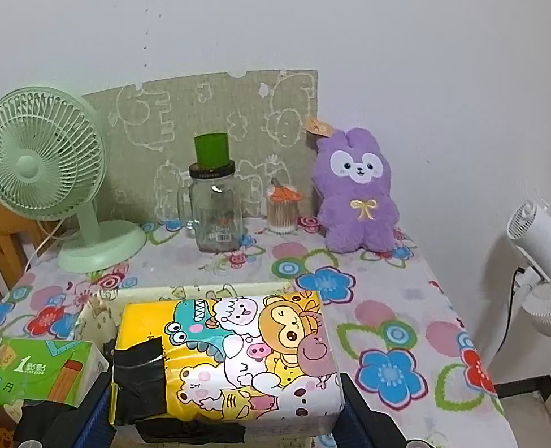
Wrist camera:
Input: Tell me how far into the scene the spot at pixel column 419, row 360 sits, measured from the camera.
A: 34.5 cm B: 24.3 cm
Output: A
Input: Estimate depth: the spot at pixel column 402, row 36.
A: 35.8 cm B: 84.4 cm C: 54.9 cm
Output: C
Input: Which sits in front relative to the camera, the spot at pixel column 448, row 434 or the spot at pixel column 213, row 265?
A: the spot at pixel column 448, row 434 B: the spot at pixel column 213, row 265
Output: A
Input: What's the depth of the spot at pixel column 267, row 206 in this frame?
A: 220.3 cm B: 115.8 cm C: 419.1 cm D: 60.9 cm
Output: D
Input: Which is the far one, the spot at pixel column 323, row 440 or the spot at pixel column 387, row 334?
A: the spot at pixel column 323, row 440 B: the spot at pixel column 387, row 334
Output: B
